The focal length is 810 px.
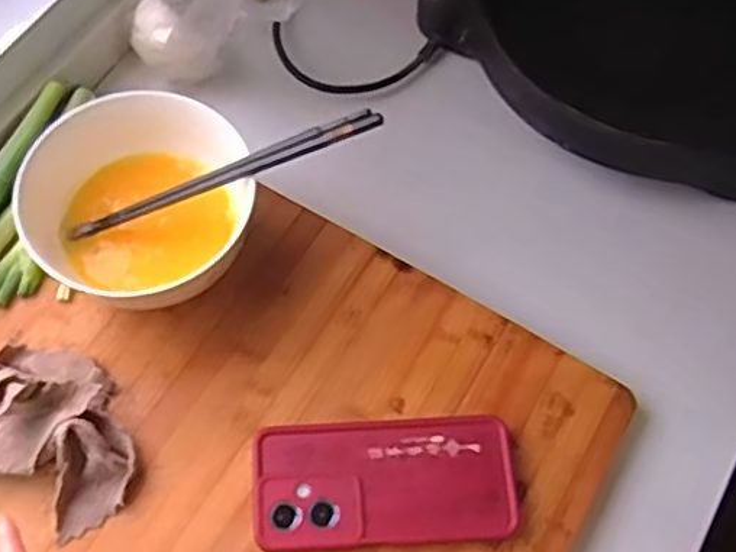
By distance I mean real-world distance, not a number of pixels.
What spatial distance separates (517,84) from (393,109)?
0.108m

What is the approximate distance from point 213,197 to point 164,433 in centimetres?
16.4

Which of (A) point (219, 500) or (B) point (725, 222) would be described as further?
(B) point (725, 222)

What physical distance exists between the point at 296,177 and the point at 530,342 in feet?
0.700

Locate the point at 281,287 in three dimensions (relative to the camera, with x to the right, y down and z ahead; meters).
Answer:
(-0.061, 0.008, 0.574)

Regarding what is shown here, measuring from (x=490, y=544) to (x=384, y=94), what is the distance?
369 millimetres

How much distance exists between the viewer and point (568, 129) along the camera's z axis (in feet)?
2.021

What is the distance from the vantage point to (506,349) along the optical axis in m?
0.564

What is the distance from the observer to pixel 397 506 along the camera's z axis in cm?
50.5

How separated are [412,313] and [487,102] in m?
0.234

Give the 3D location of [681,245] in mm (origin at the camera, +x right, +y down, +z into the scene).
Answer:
(253, -24, 660)

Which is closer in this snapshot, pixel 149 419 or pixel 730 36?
pixel 149 419

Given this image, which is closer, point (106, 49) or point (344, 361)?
point (344, 361)

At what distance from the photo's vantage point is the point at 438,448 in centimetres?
52.0

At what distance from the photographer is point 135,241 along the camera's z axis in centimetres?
55.9

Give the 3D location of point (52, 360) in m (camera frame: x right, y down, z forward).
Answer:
(-0.213, 0.057, 0.542)

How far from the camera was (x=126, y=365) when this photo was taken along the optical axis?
21.44 inches

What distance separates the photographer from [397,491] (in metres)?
0.508

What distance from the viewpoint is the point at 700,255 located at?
0.657 metres

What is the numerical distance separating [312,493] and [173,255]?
0.187m

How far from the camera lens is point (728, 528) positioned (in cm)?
107.3

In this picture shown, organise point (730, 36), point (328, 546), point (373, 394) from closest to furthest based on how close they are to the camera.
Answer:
point (328, 546) → point (373, 394) → point (730, 36)

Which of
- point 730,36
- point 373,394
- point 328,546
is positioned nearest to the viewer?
point 328,546
